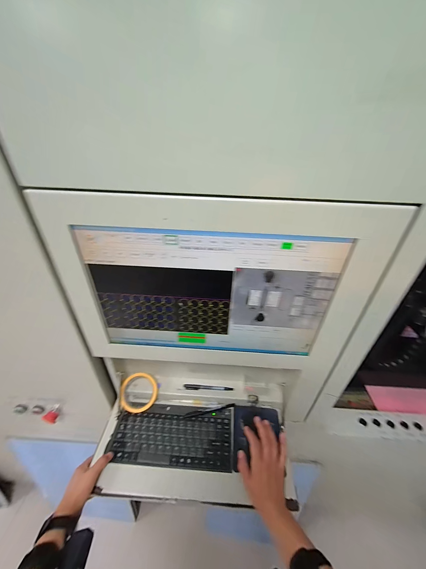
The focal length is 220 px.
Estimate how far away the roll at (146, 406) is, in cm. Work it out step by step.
Opposite edges: (139, 372), (139, 414)
True size: about 11.3 cm
Apparent size = 414 - 372 = 42 px
Depth = focal length * true size / apparent size = 220 * 11.3 / 42 = 59.2 cm
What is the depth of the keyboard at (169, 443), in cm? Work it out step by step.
Opposite edges: (112, 433), (232, 441)
True size: about 30.2 cm
Apparent size = sqrt((232 - 112)^2 + (441 - 433)^2) = 120 px
Depth = focal length * true size / apparent size = 220 * 30.2 / 120 = 55.4 cm
